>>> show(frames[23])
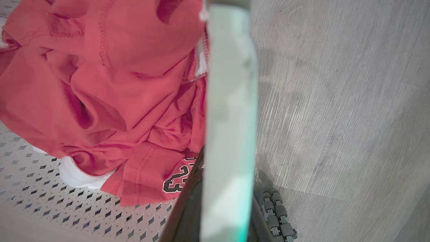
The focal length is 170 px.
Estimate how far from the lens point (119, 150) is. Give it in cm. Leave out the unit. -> 15.9
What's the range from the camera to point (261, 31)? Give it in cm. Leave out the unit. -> 37.9
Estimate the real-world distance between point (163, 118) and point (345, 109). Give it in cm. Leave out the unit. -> 43.4
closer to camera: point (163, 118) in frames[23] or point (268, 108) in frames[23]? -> point (163, 118) in frames[23]
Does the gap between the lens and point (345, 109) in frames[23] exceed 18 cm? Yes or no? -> yes
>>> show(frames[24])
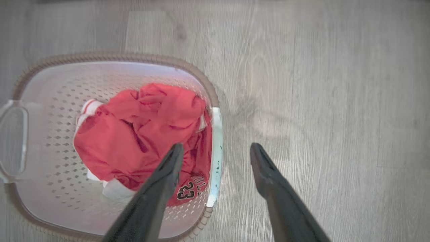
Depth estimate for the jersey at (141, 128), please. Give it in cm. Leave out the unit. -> 29.4
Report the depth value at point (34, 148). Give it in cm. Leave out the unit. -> 25.0
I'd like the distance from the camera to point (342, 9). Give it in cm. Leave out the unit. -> 37.1
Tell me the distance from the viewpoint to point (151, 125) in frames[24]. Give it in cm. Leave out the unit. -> 29.0
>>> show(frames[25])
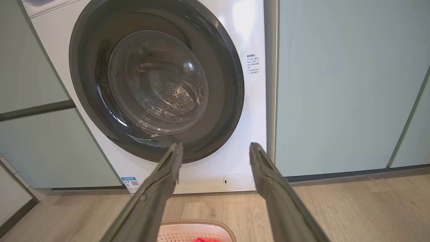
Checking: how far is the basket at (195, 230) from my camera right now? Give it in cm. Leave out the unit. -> 46.8
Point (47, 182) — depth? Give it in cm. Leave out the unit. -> 79.2
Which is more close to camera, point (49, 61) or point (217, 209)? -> point (49, 61)
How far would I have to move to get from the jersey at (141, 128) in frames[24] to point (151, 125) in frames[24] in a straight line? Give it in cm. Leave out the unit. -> 2.1
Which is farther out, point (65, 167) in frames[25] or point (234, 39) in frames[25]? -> point (65, 167) in frames[25]
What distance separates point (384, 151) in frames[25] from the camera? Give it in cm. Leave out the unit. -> 56.9
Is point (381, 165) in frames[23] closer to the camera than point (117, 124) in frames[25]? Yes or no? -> yes
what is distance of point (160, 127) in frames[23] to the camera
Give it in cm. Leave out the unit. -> 14.7
